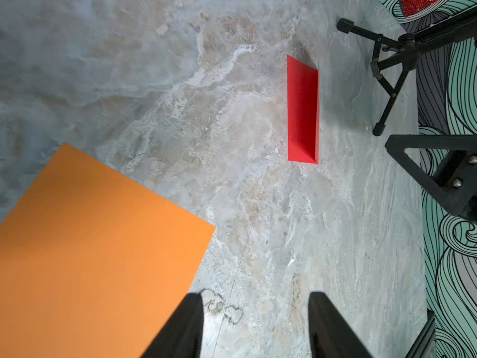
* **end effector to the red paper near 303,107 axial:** 0.226 meters
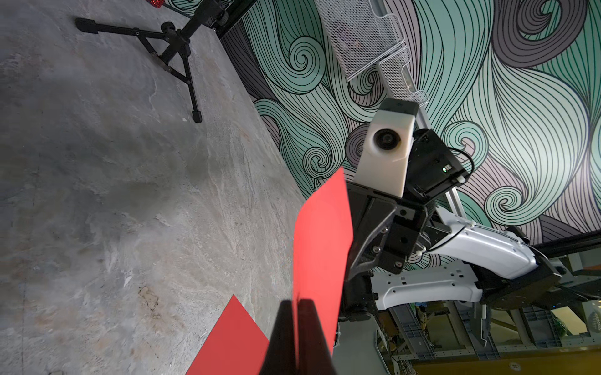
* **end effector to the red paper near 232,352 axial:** 0.111 meters
